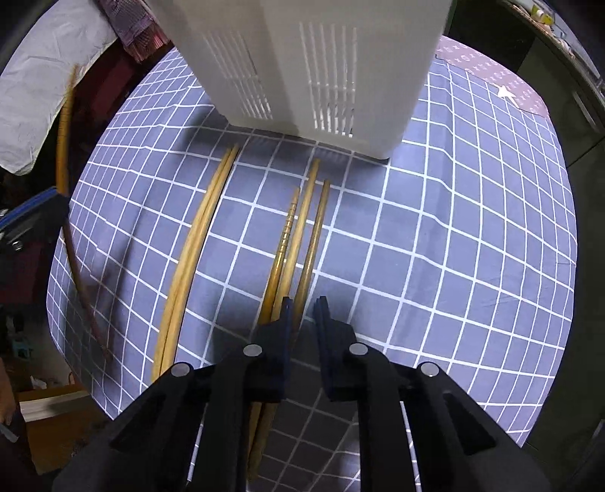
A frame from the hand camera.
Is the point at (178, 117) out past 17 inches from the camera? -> nope
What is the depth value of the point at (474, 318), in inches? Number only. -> 4.6
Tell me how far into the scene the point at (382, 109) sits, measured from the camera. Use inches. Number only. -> 3.8
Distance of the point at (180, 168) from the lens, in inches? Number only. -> 6.6
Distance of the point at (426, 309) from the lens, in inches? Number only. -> 4.9
